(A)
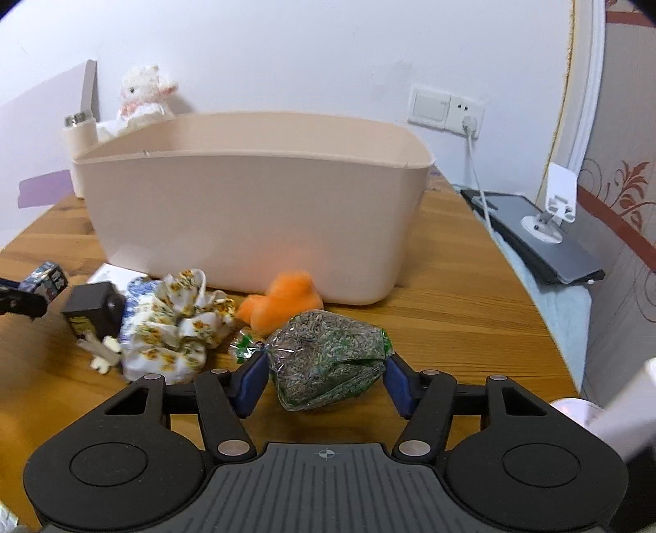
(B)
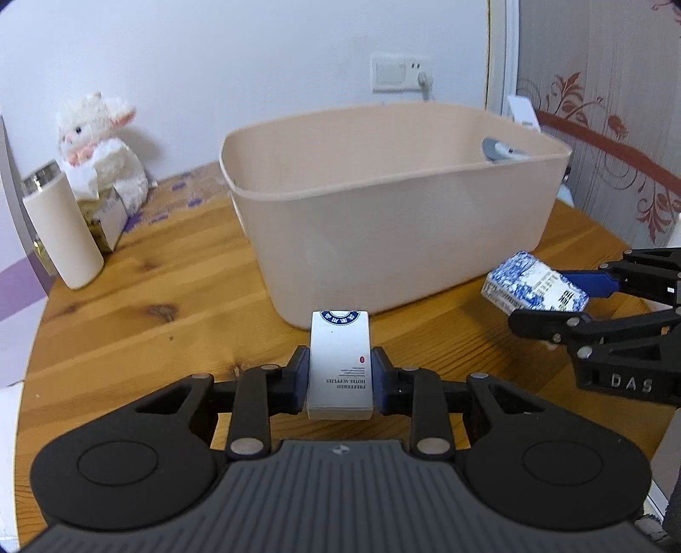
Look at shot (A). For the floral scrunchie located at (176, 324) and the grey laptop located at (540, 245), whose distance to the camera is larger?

grey laptop

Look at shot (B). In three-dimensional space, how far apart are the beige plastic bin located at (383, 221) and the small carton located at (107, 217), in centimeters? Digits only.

38.4

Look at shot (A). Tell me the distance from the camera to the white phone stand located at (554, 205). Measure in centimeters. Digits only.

42.0

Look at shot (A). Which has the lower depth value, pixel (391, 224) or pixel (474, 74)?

pixel (391, 224)

